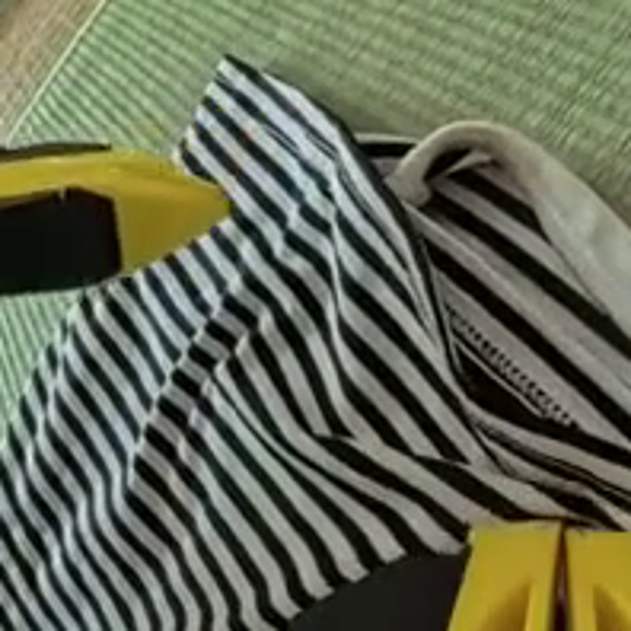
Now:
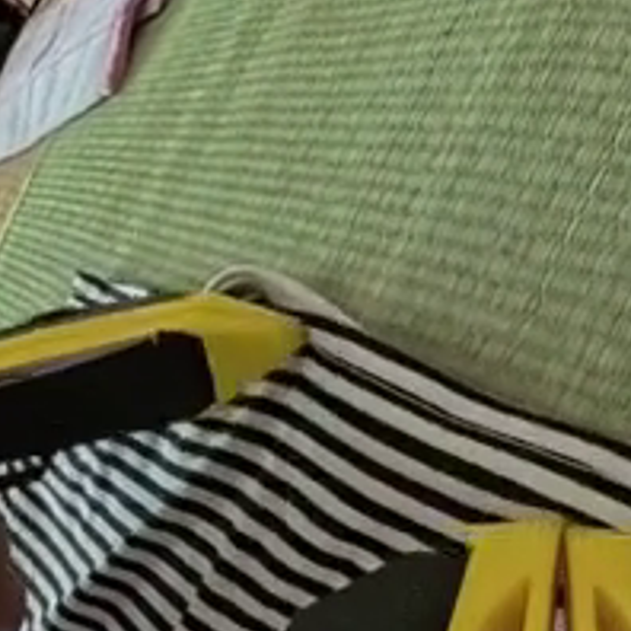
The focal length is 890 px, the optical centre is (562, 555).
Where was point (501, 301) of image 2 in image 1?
out of view
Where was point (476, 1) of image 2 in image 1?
out of view
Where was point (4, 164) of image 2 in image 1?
out of view
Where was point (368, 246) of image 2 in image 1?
out of view
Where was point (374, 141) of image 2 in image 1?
out of view
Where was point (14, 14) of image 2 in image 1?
out of view
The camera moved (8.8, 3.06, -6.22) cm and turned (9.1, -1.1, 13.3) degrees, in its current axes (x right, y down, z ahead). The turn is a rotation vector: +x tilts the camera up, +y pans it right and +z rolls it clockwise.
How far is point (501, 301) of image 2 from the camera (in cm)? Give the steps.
In image 1: out of view, so can't triangulate
Depth by eye ~ 27.4 cm
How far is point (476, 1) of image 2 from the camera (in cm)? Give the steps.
In image 1: out of view, so can't triangulate
Depth by eye ~ 31.7 cm
